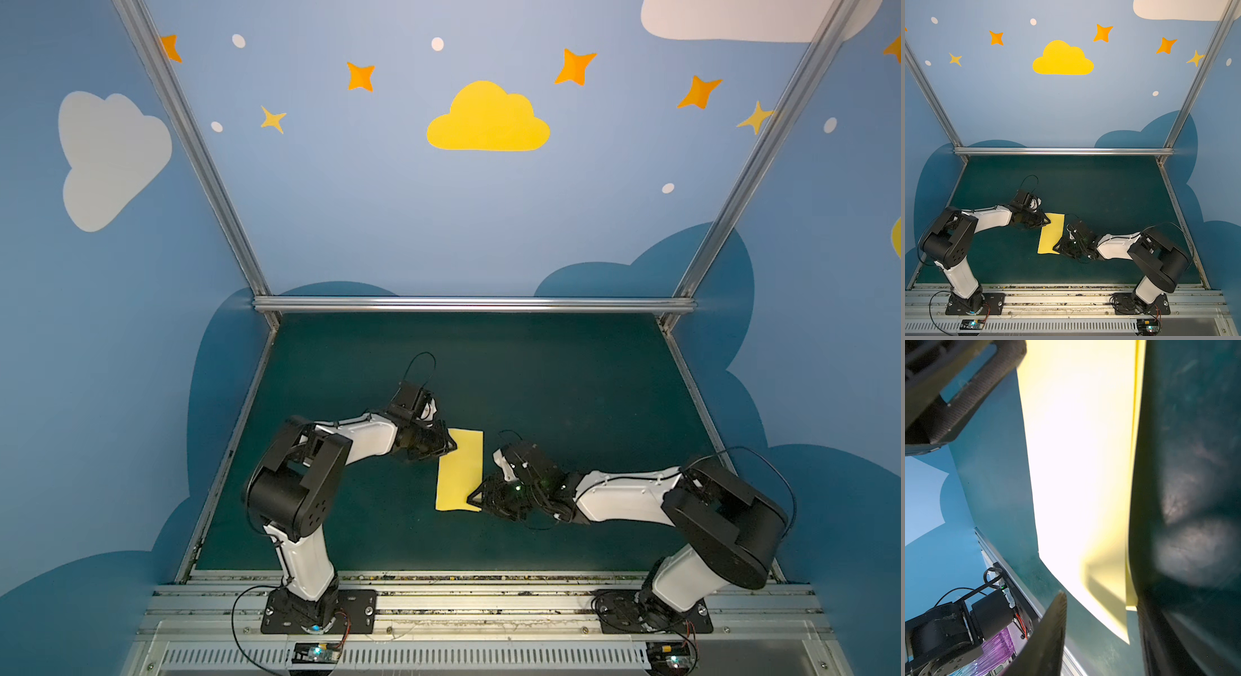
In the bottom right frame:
From the fingertips, the distance to the paper at (1079, 456) comes to 7.0 centimetres.
